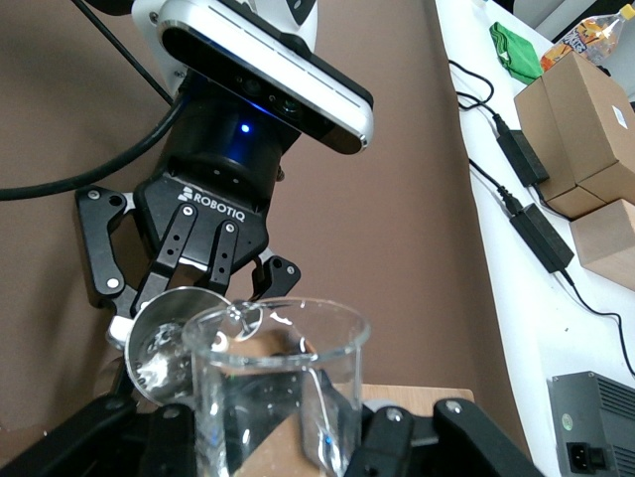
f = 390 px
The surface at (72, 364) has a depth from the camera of 26cm.
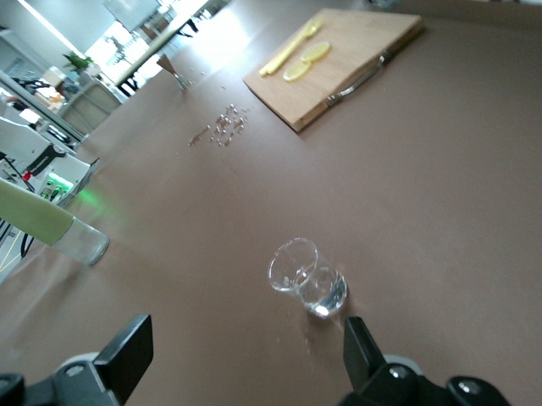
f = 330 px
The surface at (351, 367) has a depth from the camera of 14cm.
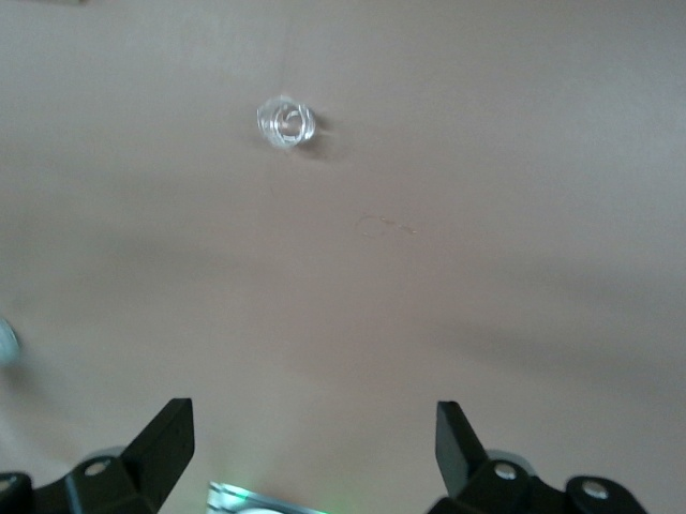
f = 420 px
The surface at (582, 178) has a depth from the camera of 44cm.
